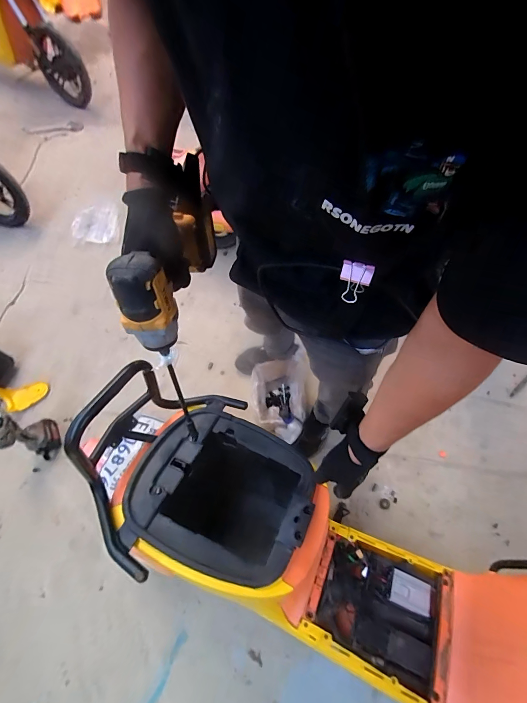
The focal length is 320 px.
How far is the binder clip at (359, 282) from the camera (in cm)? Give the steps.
Edge pixels: (353, 261), (353, 304)
True size ≈ 4.3 cm
Size in the image = 304 - 261 = 43 px
Depth = focal length * true size / size in the image = 320 * 4.3 / 43 = 32.0 cm
